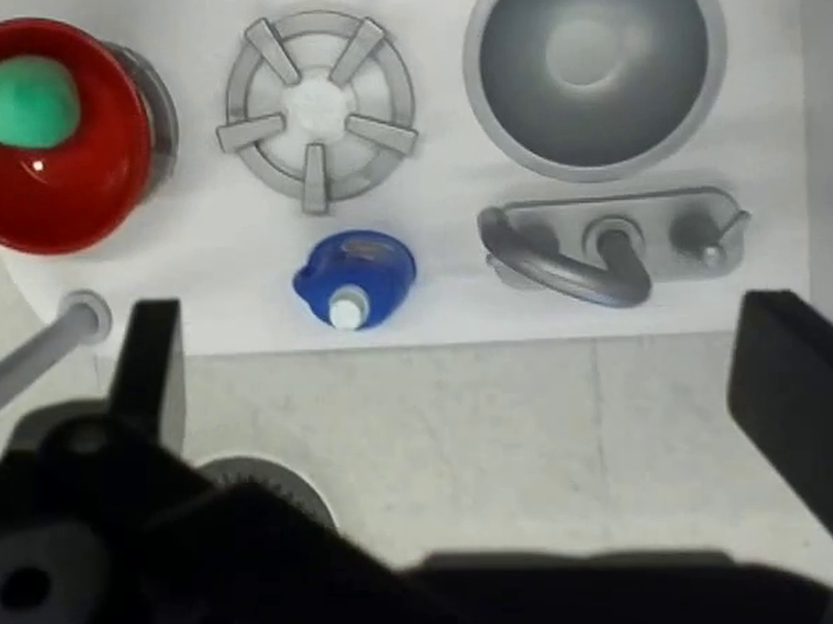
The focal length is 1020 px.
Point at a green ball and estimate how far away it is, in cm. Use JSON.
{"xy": [31, 111], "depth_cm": 67.3}
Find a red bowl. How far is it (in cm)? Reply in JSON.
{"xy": [49, 197], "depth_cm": 74.0}
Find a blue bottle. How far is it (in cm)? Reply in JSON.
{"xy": [356, 273], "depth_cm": 62.6}
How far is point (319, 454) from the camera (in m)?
1.236
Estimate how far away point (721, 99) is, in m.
0.643
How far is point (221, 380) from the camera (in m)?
1.244
